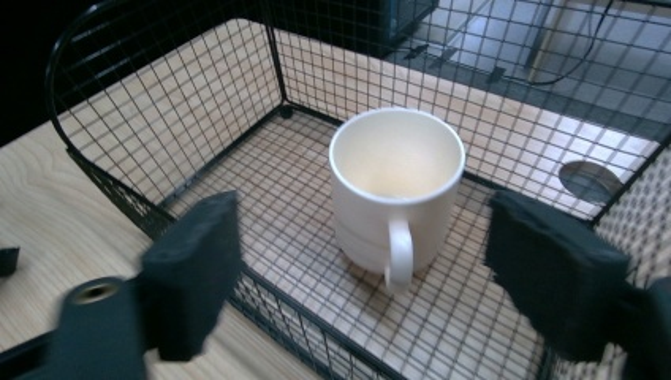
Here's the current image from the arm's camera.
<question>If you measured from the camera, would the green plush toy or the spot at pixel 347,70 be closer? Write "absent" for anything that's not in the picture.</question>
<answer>absent</answer>
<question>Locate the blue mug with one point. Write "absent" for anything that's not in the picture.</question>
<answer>absent</answer>
